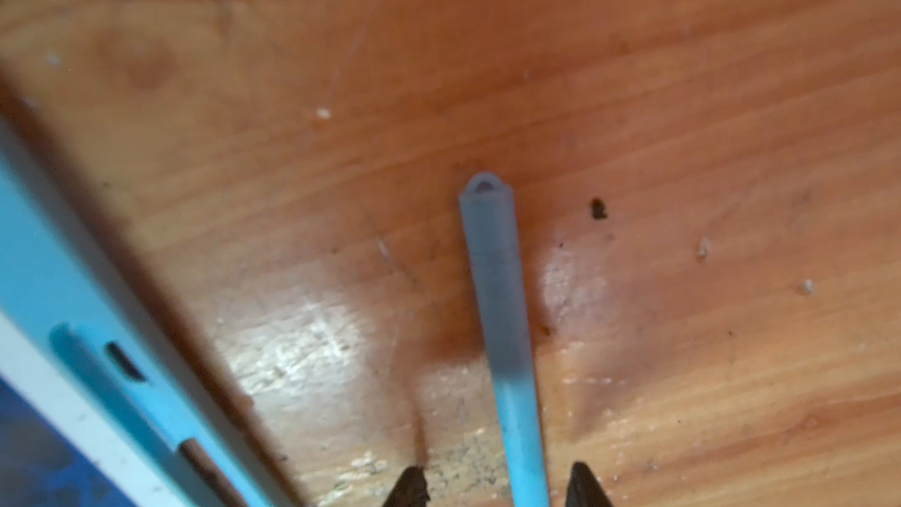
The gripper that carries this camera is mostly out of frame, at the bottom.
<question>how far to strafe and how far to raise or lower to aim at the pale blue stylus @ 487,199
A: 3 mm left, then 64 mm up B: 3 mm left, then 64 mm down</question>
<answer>A</answer>
